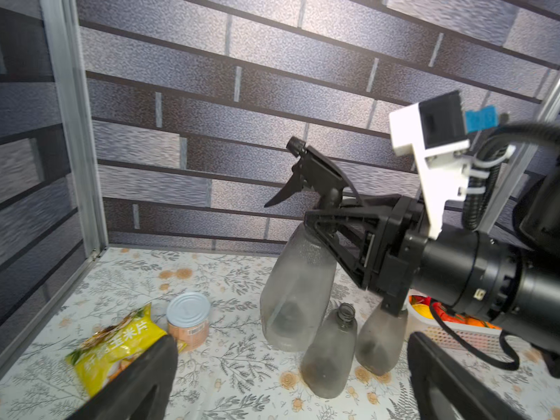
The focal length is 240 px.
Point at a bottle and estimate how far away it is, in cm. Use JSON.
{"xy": [328, 355], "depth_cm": 37.2}
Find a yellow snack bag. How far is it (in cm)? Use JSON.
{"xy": [115, 345], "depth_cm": 35.9}
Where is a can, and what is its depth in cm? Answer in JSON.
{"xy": [188, 310], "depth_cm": 42.4}
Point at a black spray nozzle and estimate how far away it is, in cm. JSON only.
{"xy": [317, 174], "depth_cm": 21.4}
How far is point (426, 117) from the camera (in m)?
0.156
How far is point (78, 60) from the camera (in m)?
0.473
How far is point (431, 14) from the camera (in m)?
0.562
